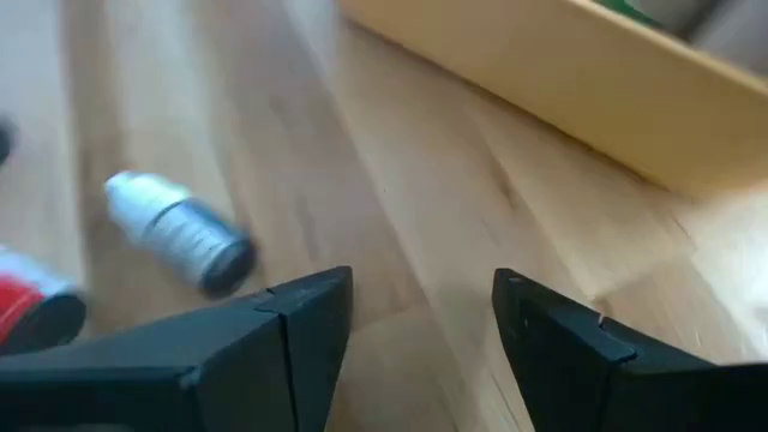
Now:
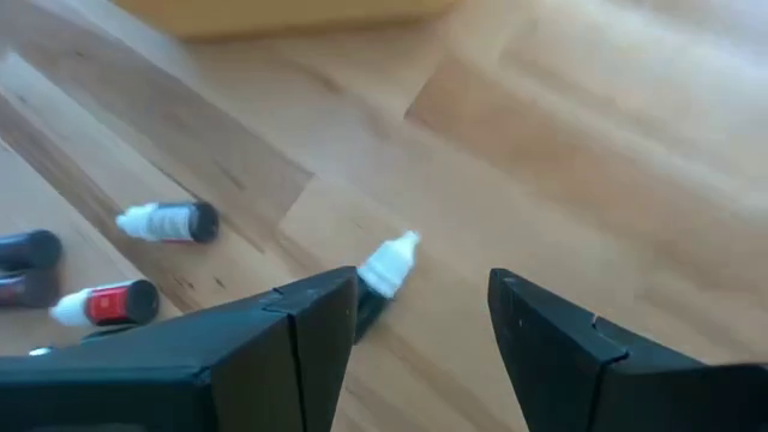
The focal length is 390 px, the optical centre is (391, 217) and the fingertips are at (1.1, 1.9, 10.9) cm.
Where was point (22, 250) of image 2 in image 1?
out of view
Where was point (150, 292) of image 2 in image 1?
[71, 319]
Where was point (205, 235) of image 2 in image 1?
[221, 292]
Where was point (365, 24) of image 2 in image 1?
[594, 151]
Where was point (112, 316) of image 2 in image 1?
out of view
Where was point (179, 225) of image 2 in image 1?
[196, 253]
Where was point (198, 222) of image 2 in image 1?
[225, 269]
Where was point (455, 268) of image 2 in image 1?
out of view
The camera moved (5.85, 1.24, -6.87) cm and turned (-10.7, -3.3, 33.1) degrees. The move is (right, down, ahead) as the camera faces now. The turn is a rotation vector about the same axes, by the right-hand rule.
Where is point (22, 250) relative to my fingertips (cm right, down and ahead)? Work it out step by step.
Same point in image 1: out of view, so can't triangulate
Depth ~ 19.1 cm
Right of the camera ~ -18.4 cm
Down from the camera ~ 1.6 cm
From the fingertips = (right, down, depth) - fingertips = (-18.4, 1.6, 19.1) - (1.1, 1.9, 10.9) = (-19.5, -0.3, 8.2) cm
Is that point where the fingertips would close? no
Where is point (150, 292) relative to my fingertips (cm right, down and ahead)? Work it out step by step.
Same point in image 1: (71, 319)
Lens distortion: small
Corrected for the turn = (71, 319) rotated by (10.7, 3.3, -33.1) degrees = (201, 380)
Shift in y = 380 - 292 = 88 px
Pixels from centre = 380 - 217 = 163 px
Depth = (focal length * move down - pixels from centre * move ahead) / shift = (390 * 1.24 - 163 * (-6.87)) / 88 = (483.6 - (-1119.81)) / 88 = 1603.41 / 88 = 18.2 cm
Right of the camera ~ -11.4 cm
Down from the camera ~ 3.5 cm
From the fingertips = (right, down, depth) - fingertips = (-11.4, 3.5, 18.2) - (1.1, 1.9, 10.9) = (-12.5, 1.6, 7.3) cm
Is that point where the fingertips would close? no
